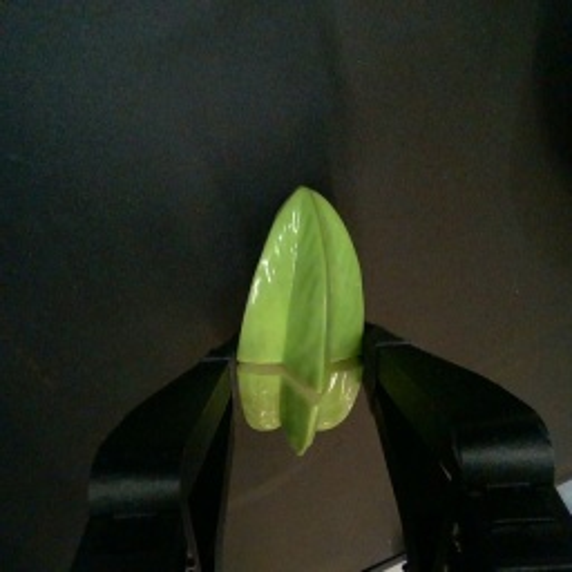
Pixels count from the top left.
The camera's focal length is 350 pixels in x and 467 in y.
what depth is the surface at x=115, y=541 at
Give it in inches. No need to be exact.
about 3 inches
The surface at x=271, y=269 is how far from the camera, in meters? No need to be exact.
about 0.12 meters
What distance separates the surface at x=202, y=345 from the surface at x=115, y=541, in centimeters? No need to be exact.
about 9 centimeters
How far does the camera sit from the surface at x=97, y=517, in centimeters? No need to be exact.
about 7 centimeters
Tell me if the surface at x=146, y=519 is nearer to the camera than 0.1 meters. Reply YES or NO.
YES
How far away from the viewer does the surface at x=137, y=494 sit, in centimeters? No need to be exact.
about 7 centimeters
